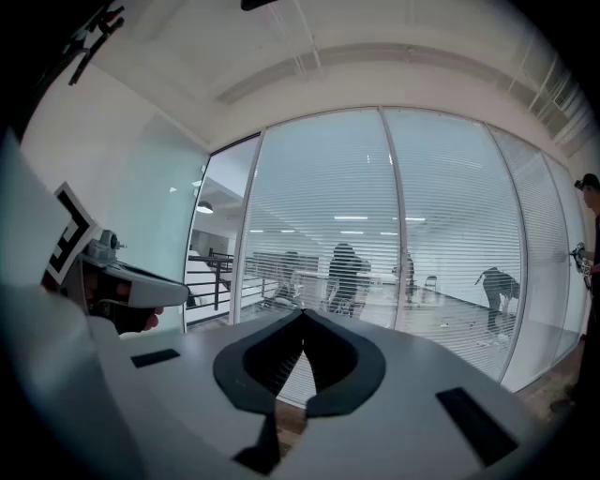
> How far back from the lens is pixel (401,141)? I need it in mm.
Roughly 749 mm.
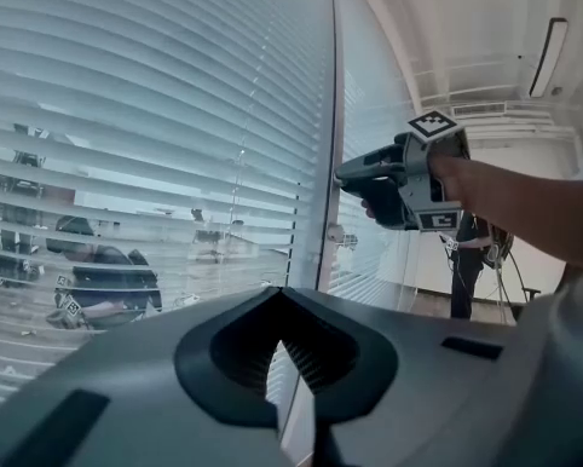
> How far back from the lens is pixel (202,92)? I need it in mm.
Roughly 143 mm.
